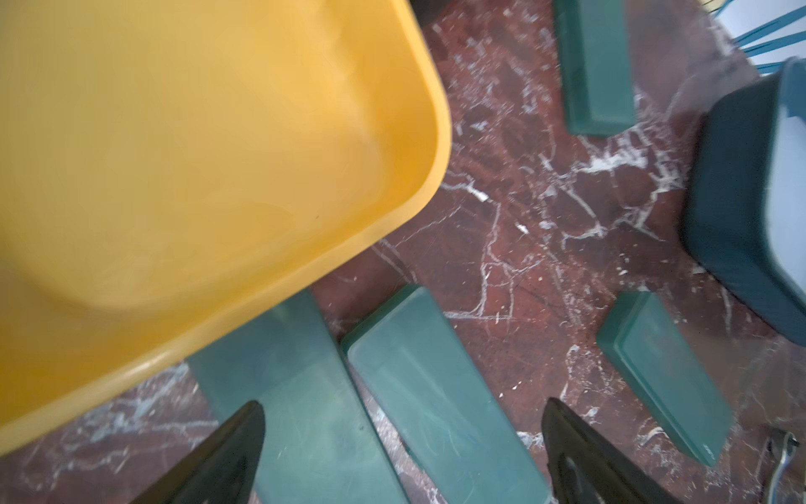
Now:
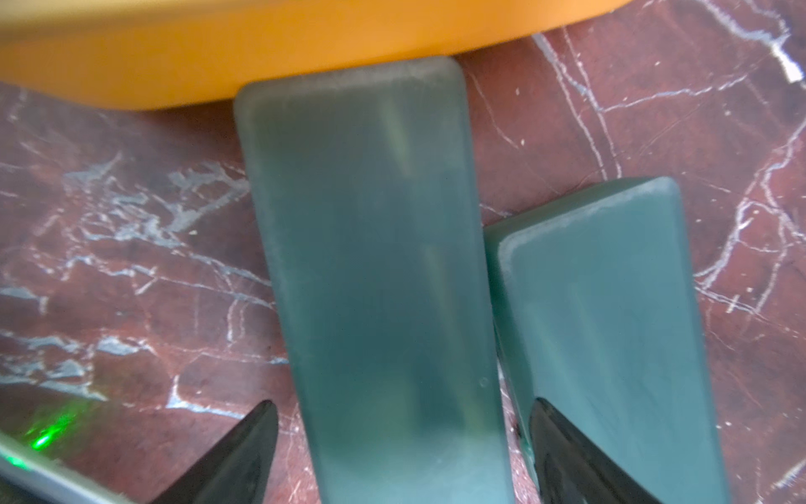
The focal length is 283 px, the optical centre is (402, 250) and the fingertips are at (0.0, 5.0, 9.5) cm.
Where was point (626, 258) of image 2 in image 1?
[415, 331]
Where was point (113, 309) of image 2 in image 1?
[97, 492]
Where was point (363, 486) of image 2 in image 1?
out of view
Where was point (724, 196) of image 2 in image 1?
[472, 266]
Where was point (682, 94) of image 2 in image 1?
[432, 224]
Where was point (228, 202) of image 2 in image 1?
[174, 383]
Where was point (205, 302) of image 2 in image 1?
[171, 455]
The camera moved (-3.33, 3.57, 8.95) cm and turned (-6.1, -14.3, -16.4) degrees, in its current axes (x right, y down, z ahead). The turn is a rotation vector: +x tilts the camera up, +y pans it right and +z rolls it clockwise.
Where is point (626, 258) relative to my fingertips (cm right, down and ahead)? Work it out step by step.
Same point in image 1: (415, 331)
Lens distortion: small
Without the rotation = (415, 331) rotated by (6.1, 14.3, 16.4) degrees = (466, 312)
Shift in x = 466 - 626 = -160 px
Pixels from centre = 466 - 402 = 64 px
Depth = (focal length * move right - pixels from centre * move ahead) / shift = (283 * (-3.33) - 64 * 8.95) / (-160) = (-942.39 - 572.8) / (-160) = -1515.19 / (-160) = 9.5 cm
Right of the camera = (x - centre x) * depth / focal length = (626 - 402) * 9.5 / 283 = 7.5 cm
Down from the camera = (y - centre y) * depth / focal length = (258 - 250) * 9.5 / 283 = 0.3 cm
From the fingertips = (right, down, depth) - fingertips = (7.5, 0.3, 9.5) - (0.0, 5.0, 9.5) = (7.5, -4.7, 0.0) cm
Is that point where the fingertips would close? no
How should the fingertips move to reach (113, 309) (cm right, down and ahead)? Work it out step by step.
Same point in image 1: (97, 492)
Lens distortion: small
Without the rotation = (97, 492) rotated by (6.1, 14.3, 16.4) degrees = (195, 342)
Shift in x = 195 - 113 = 82 px
Pixels from centre = 195 - 402 = -207 px
Depth = (focal length * move right - pixels from centre * move ahead) / shift = (283 * (-3.33) - (-207) * 8.95) / 82 = (-942.39 - (-1852.65)) / 82 = 910.26 / 82 = 11.1 cm
Right of the camera = (x - centre x) * depth / focal length = (113 - 402) * 11.1 / 283 = -11.3 cm
Down from the camera = (y - centre y) * depth / focal length = (309 - 250) * 11.1 / 283 = 2.3 cm
From the fingertips = (right, down, depth) - fingertips = (-11.3, 2.3, 11.1) - (0.0, 5.0, 9.5) = (-11.3, -2.7, 1.6) cm
Is that point where the fingertips would close? no
